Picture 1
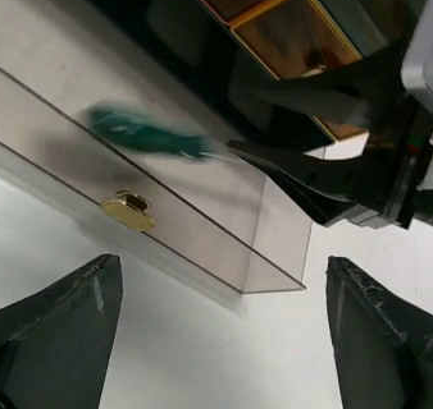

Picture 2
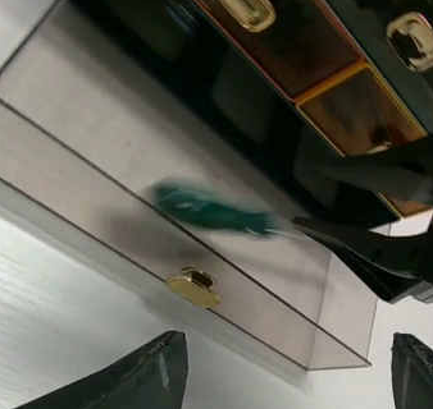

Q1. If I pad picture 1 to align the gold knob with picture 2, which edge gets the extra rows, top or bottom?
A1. top

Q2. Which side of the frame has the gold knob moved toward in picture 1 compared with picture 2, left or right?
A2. left

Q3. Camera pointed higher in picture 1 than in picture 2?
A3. no

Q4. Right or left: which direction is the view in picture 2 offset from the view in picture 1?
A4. left

